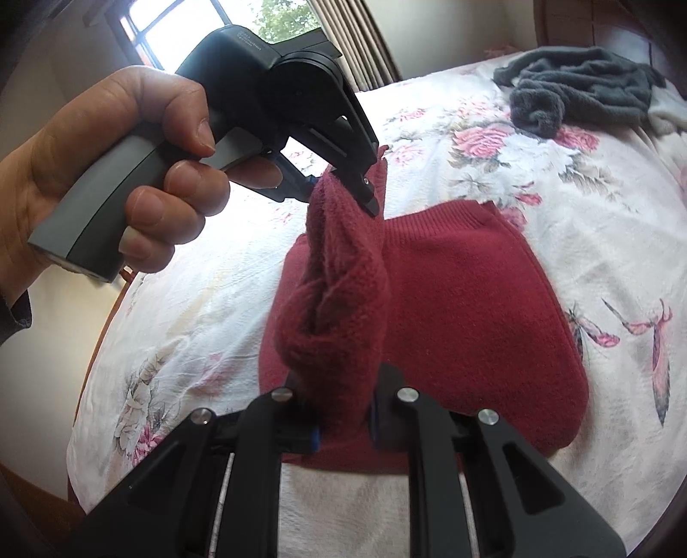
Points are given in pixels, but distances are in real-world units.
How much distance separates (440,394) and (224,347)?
265mm

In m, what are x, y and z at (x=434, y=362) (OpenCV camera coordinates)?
(0.069, 0.064, 0.190)

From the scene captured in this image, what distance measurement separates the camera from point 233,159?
0.111 meters

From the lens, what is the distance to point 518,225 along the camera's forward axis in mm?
247

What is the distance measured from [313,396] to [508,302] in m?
0.186

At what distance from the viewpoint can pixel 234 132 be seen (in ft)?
0.346

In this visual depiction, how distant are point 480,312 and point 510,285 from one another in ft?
0.130

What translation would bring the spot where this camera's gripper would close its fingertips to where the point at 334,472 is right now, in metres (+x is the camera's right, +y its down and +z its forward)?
(-0.010, 0.110, 0.033)

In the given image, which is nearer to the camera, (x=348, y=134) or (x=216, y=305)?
(x=348, y=134)

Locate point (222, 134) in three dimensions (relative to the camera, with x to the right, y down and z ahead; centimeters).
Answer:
(-5.7, -6.8, 9.9)

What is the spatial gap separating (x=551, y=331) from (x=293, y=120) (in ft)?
0.745

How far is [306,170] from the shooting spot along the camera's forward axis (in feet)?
2.040

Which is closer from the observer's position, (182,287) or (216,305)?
(216,305)

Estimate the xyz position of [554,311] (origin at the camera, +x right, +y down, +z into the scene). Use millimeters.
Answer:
(169, 25, 163)

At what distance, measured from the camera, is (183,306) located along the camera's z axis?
1.358ft

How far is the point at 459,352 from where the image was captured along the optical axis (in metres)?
0.186

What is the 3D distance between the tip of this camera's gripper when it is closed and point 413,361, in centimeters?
9.1

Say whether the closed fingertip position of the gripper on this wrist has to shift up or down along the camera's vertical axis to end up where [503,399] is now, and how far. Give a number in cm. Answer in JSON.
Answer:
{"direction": "down", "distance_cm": 4.7}

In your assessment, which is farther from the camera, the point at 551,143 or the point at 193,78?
the point at 551,143

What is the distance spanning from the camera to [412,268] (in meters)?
0.266

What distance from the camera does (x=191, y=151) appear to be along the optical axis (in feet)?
0.275

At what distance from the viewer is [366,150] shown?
14.1cm

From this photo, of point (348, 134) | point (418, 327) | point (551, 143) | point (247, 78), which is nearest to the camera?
point (247, 78)

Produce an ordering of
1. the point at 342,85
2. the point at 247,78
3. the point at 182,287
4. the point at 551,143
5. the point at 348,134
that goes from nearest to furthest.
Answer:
the point at 247,78
the point at 342,85
the point at 348,134
the point at 551,143
the point at 182,287

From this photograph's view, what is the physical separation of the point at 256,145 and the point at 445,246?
0.214 metres

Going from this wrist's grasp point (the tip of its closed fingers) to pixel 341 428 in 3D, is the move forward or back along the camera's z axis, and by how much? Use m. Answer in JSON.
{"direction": "back", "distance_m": 0.055}

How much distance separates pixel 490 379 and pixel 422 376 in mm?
53
